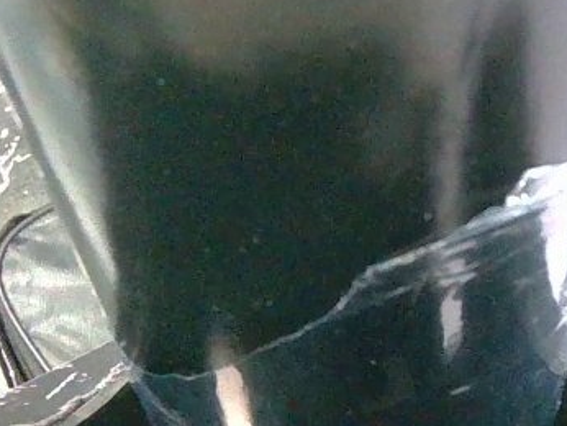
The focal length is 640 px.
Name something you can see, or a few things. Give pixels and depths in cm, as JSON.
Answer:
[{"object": "tube", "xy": [330, 233], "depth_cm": 5.4}]

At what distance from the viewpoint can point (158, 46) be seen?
0.154 ft

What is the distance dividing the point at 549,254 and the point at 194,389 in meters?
0.040

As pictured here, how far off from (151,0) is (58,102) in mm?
14

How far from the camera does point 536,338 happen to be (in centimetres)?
6.7

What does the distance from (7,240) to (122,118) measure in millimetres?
325

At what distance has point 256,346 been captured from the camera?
0.063 m

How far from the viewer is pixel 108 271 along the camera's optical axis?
0.217ft

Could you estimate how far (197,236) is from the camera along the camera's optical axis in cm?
5.6

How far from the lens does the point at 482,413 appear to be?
70mm

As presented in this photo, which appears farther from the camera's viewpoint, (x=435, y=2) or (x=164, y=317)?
(x=164, y=317)

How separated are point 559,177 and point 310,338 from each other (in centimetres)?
2.7

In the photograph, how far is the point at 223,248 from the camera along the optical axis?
56mm

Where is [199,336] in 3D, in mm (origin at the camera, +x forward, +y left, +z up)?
(65, 8, -12)

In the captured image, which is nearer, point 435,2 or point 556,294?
point 435,2

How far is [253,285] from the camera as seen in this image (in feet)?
0.191

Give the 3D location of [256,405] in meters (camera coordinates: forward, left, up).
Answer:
(0.068, 0.003, -0.020)
